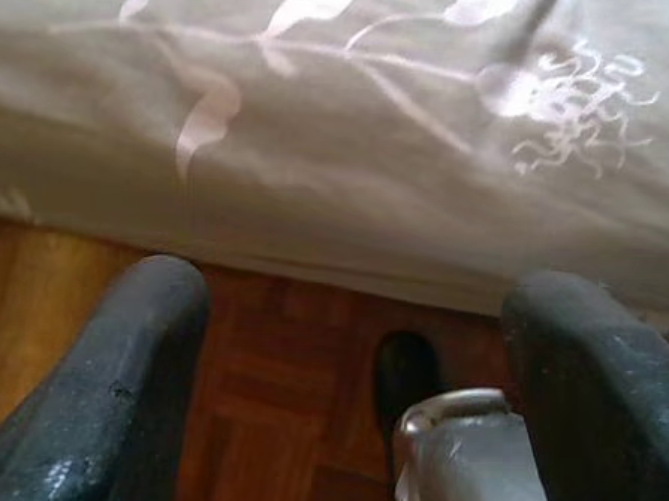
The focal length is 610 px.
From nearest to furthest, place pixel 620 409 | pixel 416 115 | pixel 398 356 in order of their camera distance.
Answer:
pixel 620 409 → pixel 416 115 → pixel 398 356

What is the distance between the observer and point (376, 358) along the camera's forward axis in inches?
26.83

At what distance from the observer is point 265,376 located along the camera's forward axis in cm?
68.9

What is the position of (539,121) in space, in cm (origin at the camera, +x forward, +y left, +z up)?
(25.9, -8.7, 5.4)

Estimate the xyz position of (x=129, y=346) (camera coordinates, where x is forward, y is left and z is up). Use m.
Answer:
(0.069, 0.024, -0.011)

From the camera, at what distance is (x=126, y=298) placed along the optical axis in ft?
0.267

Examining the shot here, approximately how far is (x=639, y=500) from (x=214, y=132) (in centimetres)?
24.1

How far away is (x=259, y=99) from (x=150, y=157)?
6.2 cm

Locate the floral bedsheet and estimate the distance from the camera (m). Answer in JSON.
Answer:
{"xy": [327, 84], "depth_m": 0.262}

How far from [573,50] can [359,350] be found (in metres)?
0.476

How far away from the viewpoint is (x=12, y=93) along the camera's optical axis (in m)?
0.282

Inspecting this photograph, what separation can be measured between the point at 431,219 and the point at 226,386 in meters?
0.479

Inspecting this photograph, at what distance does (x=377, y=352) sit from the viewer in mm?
682

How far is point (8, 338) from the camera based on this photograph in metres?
0.717

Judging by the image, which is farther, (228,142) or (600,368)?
(228,142)

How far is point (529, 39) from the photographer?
0.855 feet

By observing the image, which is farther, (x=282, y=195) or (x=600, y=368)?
(x=282, y=195)

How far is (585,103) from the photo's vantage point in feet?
0.846

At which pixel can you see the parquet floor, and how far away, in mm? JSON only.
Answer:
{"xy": [268, 444], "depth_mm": 685}
